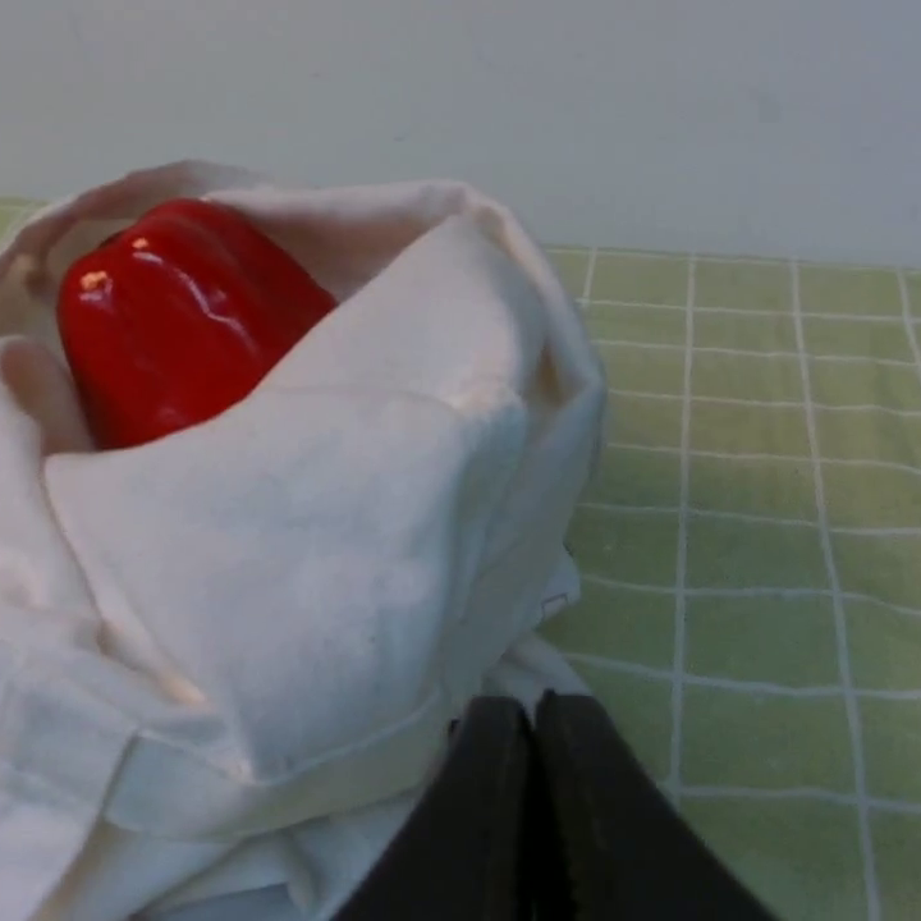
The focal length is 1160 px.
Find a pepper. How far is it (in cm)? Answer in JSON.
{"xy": [191, 302], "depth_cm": 31.3}
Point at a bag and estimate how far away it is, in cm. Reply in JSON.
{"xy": [184, 624], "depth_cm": 20.6}
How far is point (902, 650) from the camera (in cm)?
35.2
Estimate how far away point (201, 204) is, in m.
0.338
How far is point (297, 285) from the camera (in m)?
0.338
